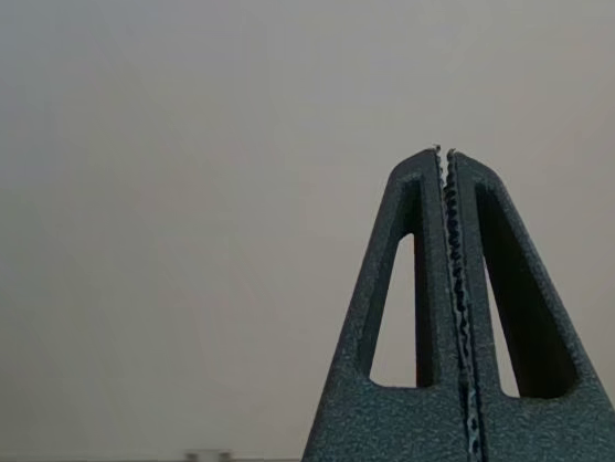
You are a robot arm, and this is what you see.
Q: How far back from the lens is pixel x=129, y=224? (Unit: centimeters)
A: 70.2 centimeters
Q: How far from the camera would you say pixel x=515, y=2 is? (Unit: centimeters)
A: 53.8 centimeters
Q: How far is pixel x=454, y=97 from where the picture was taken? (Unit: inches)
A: 23.4 inches
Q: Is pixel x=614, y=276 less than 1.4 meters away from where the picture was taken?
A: yes
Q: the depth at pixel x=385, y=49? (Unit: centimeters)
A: 57.1 centimeters
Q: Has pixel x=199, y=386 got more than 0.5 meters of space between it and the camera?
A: yes
